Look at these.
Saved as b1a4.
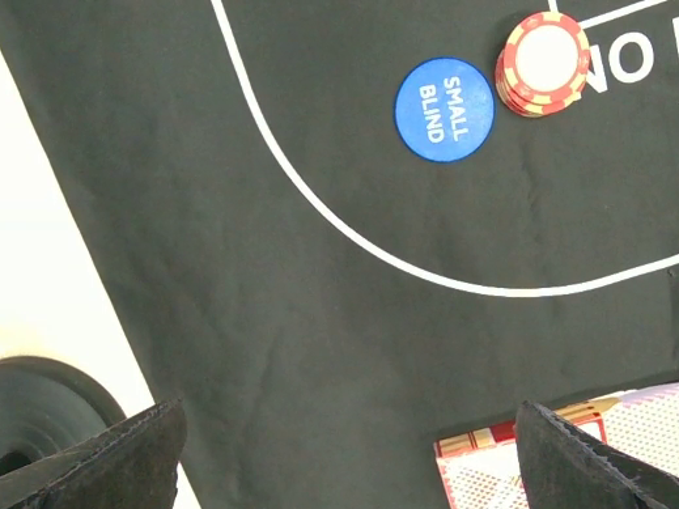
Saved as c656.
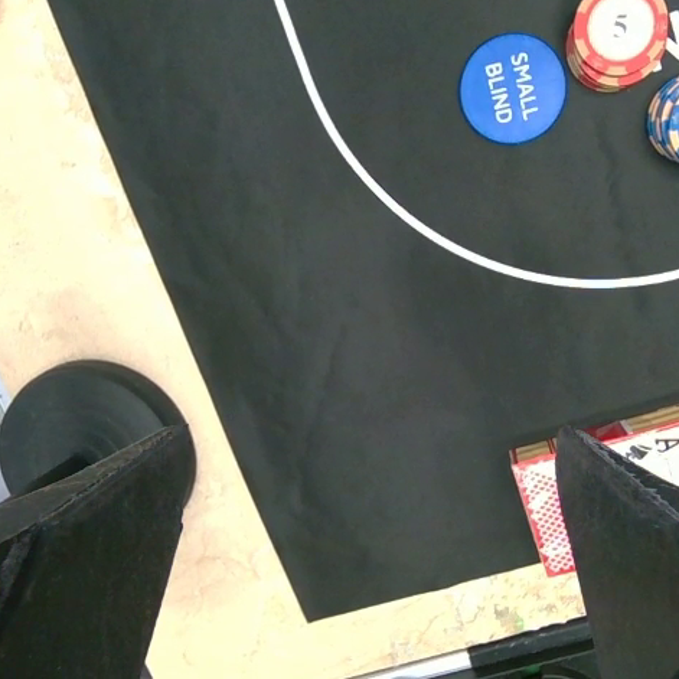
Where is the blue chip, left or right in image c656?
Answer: Right
